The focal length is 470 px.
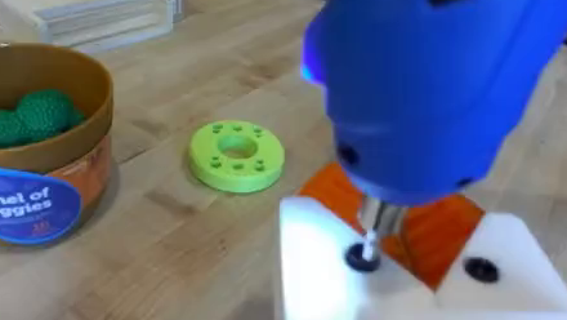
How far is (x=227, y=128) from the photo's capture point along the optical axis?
17.84 inches

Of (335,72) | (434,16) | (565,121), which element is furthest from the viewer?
(565,121)

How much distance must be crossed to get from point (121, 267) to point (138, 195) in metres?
0.08

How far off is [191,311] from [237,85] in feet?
1.02

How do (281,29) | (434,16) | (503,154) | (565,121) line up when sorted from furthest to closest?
(281,29)
(565,121)
(503,154)
(434,16)

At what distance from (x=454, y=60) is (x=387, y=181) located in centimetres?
3.9

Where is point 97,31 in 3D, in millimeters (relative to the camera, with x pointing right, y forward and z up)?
(-233, 571, 161)

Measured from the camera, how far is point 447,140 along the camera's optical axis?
0.396 ft

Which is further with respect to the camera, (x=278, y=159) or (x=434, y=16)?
(x=278, y=159)

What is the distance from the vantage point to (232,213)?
0.40 metres

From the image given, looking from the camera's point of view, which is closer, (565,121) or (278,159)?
(278,159)

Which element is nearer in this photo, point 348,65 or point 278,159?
point 348,65

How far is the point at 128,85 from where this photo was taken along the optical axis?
523mm

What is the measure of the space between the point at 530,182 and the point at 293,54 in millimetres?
329

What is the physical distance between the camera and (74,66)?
36.5cm

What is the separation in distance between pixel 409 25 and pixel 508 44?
0.02m

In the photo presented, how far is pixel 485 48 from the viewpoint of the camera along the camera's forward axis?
10.7 cm

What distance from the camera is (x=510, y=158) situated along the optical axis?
1.758 feet

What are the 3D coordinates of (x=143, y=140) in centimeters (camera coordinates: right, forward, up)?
(-13.7, 45.0, 1.9)

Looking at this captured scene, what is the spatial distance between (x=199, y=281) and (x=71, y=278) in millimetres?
88

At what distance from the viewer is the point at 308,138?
0.50 metres

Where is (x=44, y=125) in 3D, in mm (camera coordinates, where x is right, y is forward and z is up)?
(-151, 288, 22)

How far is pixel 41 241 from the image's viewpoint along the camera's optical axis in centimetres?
33.1
